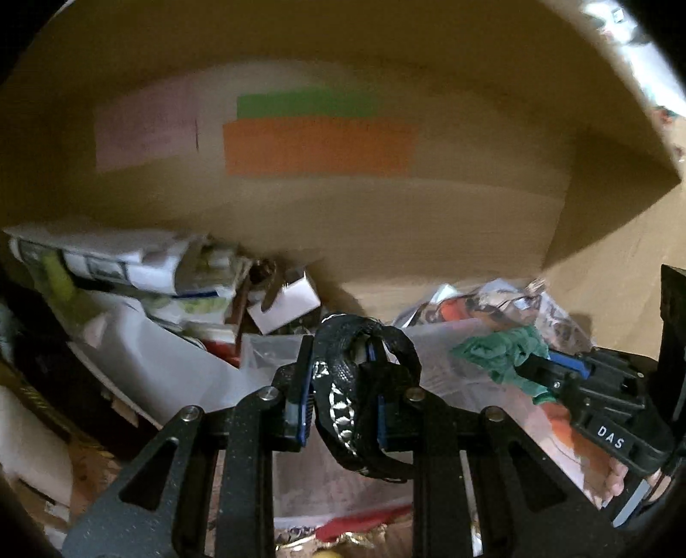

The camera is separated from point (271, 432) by 6.9 cm.
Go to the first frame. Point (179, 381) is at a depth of 19.1 cm.
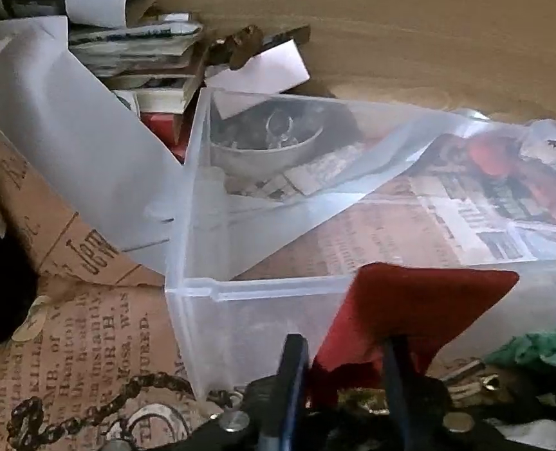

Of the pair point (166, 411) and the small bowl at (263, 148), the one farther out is the small bowl at (263, 148).
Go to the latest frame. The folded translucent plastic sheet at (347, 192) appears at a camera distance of 29.6 cm.
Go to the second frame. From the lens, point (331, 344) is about 10.9 cm away.
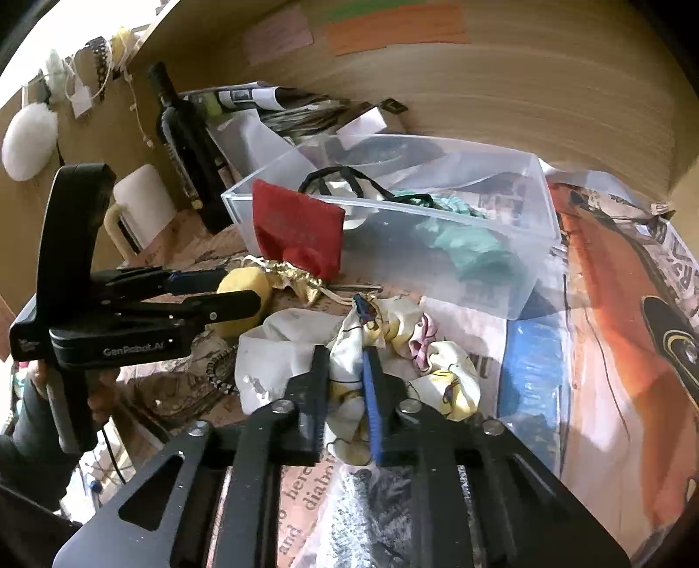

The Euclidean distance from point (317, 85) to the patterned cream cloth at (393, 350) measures 40.1 cm.
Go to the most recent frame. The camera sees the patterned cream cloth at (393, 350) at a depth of 12.1 cm.
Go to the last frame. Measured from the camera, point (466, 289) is 15.1 cm away.
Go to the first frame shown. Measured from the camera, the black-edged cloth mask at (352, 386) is 9.2 cm away.
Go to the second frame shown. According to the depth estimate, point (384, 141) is 28.4 cm from the camera.
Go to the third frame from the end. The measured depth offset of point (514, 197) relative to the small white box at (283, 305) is 4.9 cm.
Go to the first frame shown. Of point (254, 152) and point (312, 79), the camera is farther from point (254, 152).
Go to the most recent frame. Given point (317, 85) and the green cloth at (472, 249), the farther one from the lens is point (317, 85).
